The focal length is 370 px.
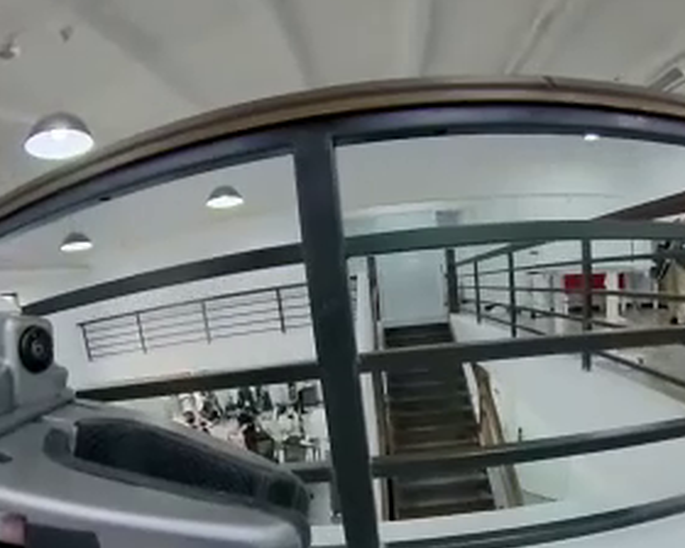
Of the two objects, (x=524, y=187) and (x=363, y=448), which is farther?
(x=524, y=187)

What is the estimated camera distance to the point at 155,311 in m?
6.968

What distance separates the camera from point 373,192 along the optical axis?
6495 mm

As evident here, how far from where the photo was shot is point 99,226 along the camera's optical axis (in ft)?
22.823

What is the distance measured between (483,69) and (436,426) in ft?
16.306

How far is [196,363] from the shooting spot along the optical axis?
6.779 m

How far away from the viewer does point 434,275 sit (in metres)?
6.910

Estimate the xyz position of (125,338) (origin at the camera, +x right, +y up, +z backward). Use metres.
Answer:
(-4.340, -1.097, -6.909)

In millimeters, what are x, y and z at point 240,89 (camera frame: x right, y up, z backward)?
(-1374, 2547, -5068)

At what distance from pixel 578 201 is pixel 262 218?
18.400 ft

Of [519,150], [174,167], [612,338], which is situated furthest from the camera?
[519,150]

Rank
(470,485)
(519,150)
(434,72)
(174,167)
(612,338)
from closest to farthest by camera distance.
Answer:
(612,338) < (174,167) < (470,485) < (434,72) < (519,150)

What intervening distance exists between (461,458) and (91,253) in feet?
27.671

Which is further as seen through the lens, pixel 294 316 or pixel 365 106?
pixel 294 316

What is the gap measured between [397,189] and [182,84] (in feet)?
11.805

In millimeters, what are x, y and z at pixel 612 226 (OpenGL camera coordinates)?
(418, 97, -515)

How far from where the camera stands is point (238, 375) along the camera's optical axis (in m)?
0.566

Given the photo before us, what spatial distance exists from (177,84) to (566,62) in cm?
478.4

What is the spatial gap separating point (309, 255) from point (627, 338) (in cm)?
52.5

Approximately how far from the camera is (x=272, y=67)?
4.698 m

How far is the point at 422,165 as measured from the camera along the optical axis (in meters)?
6.339

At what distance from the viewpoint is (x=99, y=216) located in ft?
22.676

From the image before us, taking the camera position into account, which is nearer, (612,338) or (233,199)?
(612,338)
